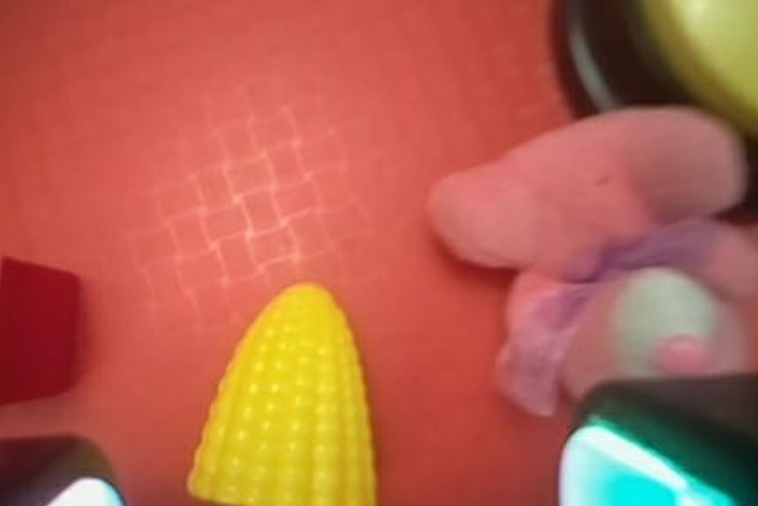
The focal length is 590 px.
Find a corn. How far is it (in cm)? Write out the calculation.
Pixel: (288, 402)
Edge pixels: (215, 395), (368, 405)
Apparent size = √((368 − 215)² + (405 − 395)²) = 153 px
True size ≈ 2.9 cm
Depth = focal length × true size / apparent size = 590 × 2.9 / 153 = 11.2 cm
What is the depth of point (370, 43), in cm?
13.9
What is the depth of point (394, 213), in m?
0.13
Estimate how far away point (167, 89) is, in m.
0.14
